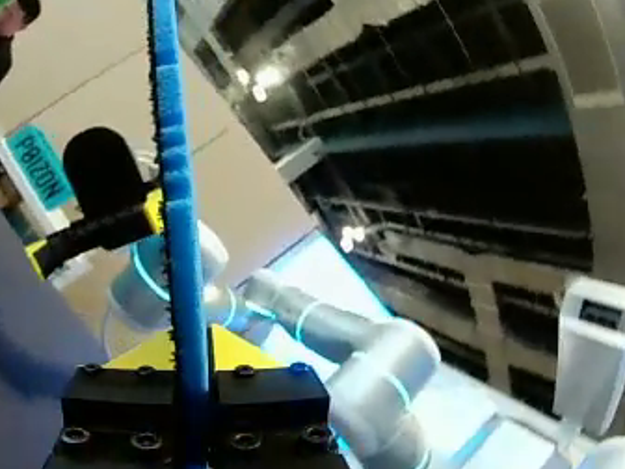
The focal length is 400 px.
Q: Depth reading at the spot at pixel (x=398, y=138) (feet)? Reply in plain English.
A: The image puts the spot at pixel (x=398, y=138) at a depth of 18.7ft.
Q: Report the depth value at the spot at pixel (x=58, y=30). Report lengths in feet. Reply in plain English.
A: Judging by eye, the spot at pixel (x=58, y=30) is 6.2ft from the camera.
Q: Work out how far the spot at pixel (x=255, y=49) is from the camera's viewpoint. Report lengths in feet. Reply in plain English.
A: The spot at pixel (x=255, y=49) appears at a camera distance of 21.0ft.
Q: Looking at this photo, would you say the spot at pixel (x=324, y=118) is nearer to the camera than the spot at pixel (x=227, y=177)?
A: No.
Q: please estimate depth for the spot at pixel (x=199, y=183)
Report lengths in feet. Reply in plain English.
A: Along the camera's viewing axis, the spot at pixel (x=199, y=183) is 7.4ft out.
